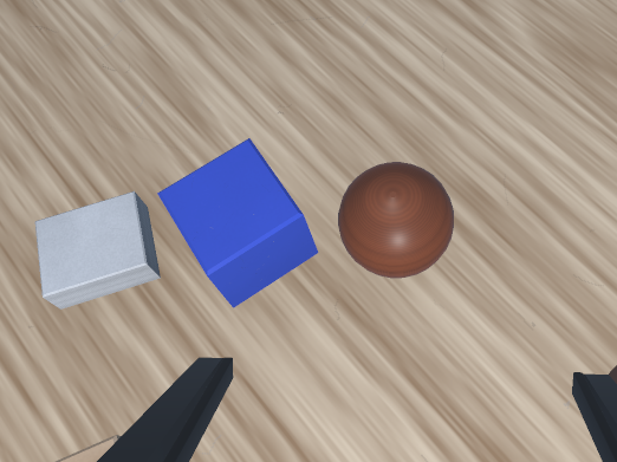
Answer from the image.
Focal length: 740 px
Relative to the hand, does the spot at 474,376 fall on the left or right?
right
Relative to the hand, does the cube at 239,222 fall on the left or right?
left
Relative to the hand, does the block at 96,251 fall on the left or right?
left
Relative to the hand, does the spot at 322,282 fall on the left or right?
left
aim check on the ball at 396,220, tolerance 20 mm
yes
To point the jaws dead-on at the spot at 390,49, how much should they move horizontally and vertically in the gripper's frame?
left by 8 mm, then up by 61 mm
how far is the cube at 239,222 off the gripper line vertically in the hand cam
up by 7 mm
